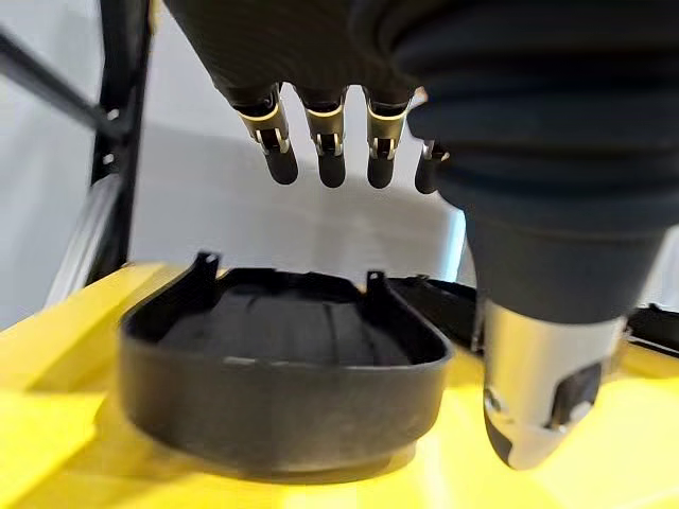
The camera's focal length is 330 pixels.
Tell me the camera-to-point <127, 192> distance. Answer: 51.8 cm from the camera.
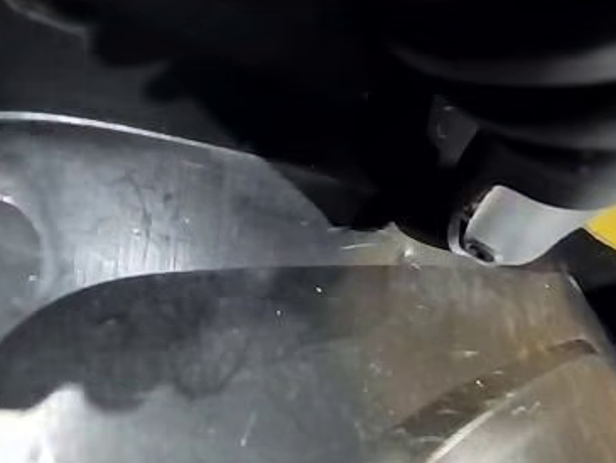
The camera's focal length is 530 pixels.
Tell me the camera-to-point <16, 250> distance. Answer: 9.2 cm from the camera.
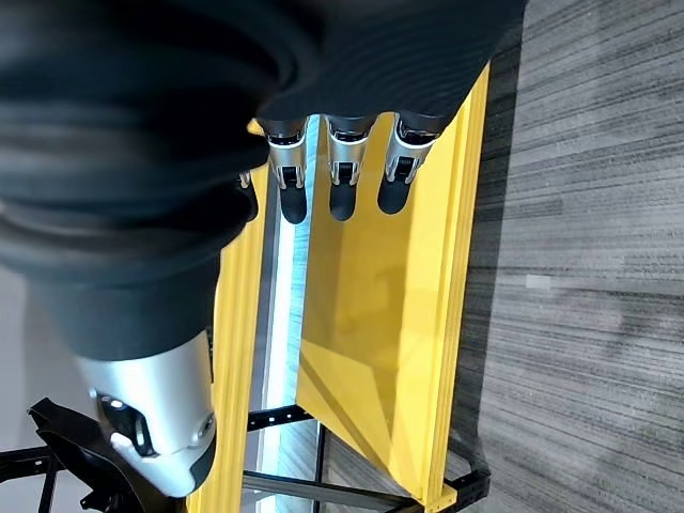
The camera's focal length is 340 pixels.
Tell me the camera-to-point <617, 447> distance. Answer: 38.5 cm from the camera.
